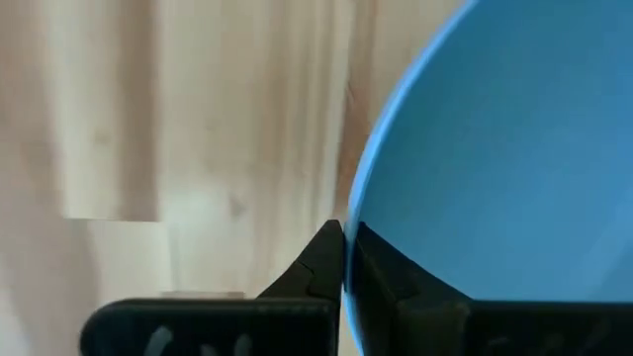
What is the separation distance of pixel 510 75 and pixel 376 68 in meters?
0.063

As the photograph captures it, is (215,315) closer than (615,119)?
Yes

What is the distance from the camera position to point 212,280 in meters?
0.173

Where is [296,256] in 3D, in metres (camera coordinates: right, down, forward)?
(-0.012, 0.042, 0.176)

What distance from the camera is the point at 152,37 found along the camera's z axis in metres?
0.140

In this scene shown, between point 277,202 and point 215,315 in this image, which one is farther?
point 277,202

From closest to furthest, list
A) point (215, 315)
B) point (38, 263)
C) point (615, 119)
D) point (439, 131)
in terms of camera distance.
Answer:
point (215, 315), point (439, 131), point (615, 119), point (38, 263)

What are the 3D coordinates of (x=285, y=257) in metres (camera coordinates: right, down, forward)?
(-0.018, 0.042, 0.176)

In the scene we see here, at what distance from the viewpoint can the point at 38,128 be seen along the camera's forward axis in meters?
0.143

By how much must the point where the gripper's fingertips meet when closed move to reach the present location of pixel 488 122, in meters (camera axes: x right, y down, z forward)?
(0.052, -0.041, 0.007)

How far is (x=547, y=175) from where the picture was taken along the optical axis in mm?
137

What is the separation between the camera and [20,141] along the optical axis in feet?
0.471

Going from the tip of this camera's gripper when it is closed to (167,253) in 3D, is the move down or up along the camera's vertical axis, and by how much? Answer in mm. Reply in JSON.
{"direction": "down", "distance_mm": 19}

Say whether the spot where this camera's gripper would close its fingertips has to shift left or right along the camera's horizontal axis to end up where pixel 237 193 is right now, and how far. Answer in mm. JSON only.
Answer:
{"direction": "left", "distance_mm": 51}

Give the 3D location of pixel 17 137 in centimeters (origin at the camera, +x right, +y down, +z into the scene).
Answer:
(-13.6, -1.9, 14.3)

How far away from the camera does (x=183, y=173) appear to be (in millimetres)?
157

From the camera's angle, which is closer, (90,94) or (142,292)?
(90,94)

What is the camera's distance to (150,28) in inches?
5.49

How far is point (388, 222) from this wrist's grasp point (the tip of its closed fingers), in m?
0.015

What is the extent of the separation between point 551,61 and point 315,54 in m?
0.095

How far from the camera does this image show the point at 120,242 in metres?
0.161

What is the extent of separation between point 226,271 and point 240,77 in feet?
0.332

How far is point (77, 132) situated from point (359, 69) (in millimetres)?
135

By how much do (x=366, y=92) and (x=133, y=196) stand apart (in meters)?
0.126

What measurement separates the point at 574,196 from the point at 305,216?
12.7 centimetres

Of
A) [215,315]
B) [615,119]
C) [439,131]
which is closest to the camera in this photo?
[215,315]

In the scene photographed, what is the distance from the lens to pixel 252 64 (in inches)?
5.86
